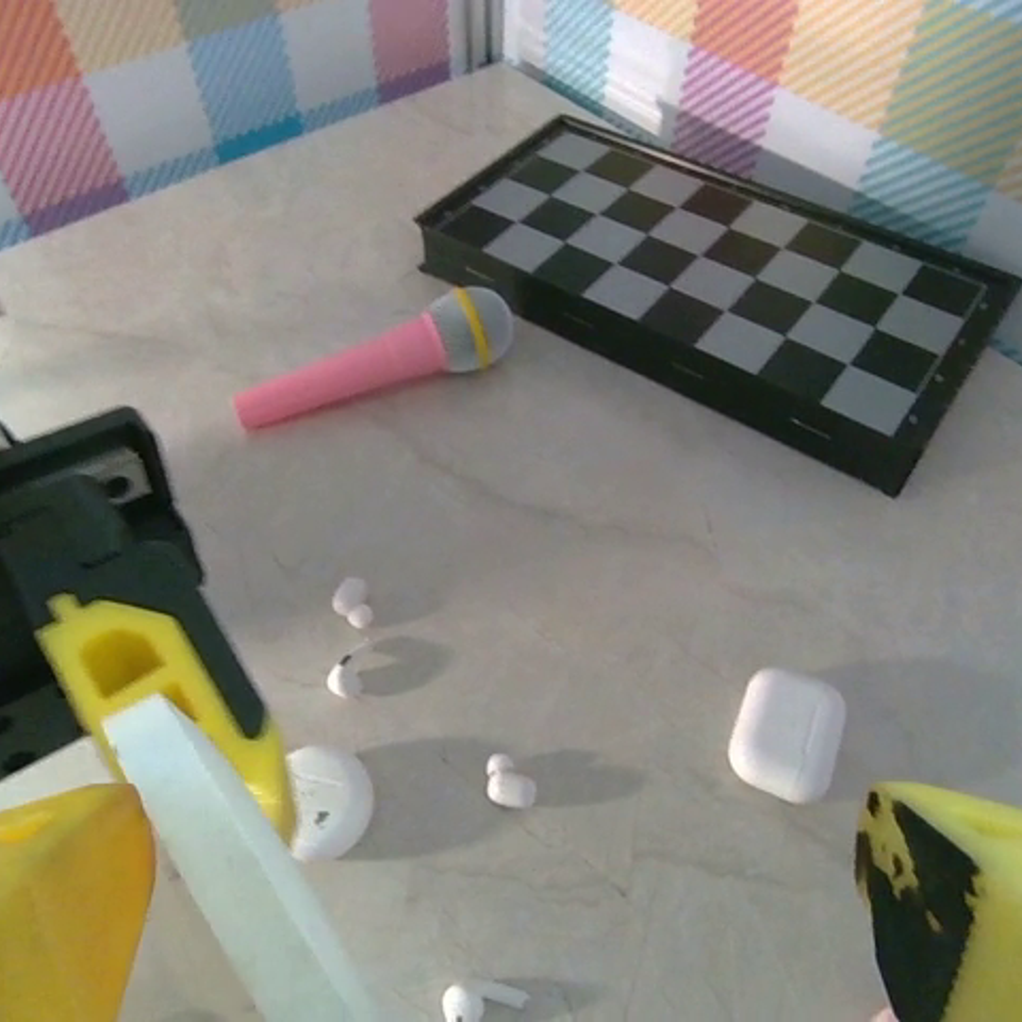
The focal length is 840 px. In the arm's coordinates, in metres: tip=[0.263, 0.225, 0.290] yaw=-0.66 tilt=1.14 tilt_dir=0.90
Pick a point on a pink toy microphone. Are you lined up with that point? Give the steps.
Pink toy microphone: pixel (377, 367)
Where the gripper would land, going straight down: below the image
Gap right in the image ≈ -0.067 m
Gap up in the image ≈ 0.358 m
Image right, in the arm's axes = (cos(yaw), sin(yaw)) = (cos(-0.66), sin(-0.66)) = (0.790, -0.613)
Image up, in the arm's axes = (-sin(yaw), cos(yaw)) = (0.613, 0.790)
Move = gap right × image right + gap up × image up = -0.067 × (0.790, -0.613) + 0.358 × (0.613, 0.790) = (0.167, 0.324) m
New position = tip + move = (0.263, 0.225) + (0.167, 0.324) = (0.430, 0.549) m
Length of the move = √(0.167² + 0.324²) = 0.365 m
Lined up (within 0.02 m)? 0.365 ≥ 0.02, so no
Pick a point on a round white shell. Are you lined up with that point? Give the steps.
Round white shell: pixel (326, 799)
Where the gripper would land, going straight down: below the image
Gap right in the image ≈ -0.068 m
Gap up in the image ≈ 0.097 m
Image right, in the arm's axes = (cos(yaw), sin(yaw)) = (cos(-0.66), sin(-0.66)) = (0.790, -0.613)
Image up, in the arm's axes = (-sin(yaw), cos(yaw)) = (0.613, 0.790)
Move = gap right × image right + gap up × image up = -0.068 × (0.790, -0.613) + 0.097 × (0.613, 0.790) = (0.006, 0.118) m
New position = tip + move = (0.263, 0.225) + (0.006, 0.118) = (0.269, 0.343) m
Length of the move = √(0.006² + 0.118²) = 0.118 m
Lined up (within 0.02 m)? 0.118 ≥ 0.02, so no
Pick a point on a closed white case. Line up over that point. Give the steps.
Closed white case: pixel (788, 735)
Where the gripper would land, going straight down: below the image
Gap right in the image ≈ 0.134 m
Gap up in the image ≈ 0.124 m
Image right, in the arm's axes = (cos(yaw), sin(yaw)) = (cos(-0.66), sin(-0.66)) = (0.790, -0.613)
Image up, in the arm's axes = (-sin(yaw), cos(yaw)) = (0.613, 0.790)
Move = gap right × image right + gap up × image up = 0.134 × (0.790, -0.613) + 0.124 × (0.613, 0.790) = (0.182, 0.016) m
New position = tip + move = (0.263, 0.225) + (0.182, 0.016) = (0.445, 0.241) m
Length of the move = √(0.182² + 0.016²) = 0.183 m
Lined up to begin with (within 0.02 m)? 0.183 ≥ 0.02, so no
